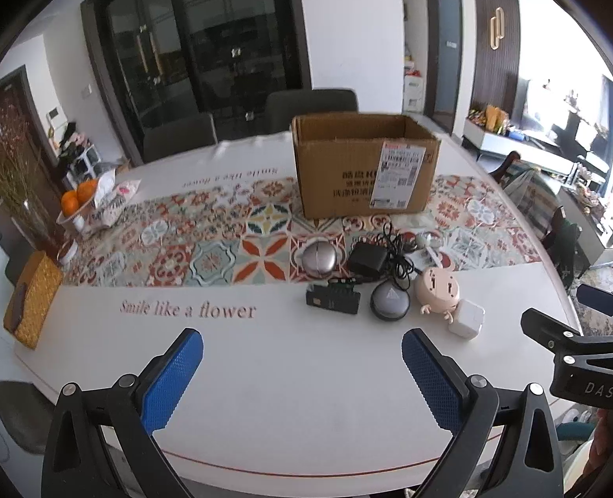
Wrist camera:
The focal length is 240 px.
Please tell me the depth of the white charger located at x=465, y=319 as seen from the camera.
251 millimetres.
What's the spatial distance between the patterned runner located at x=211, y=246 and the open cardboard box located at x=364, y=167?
295 millimetres.
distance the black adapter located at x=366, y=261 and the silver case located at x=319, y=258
66 millimetres.
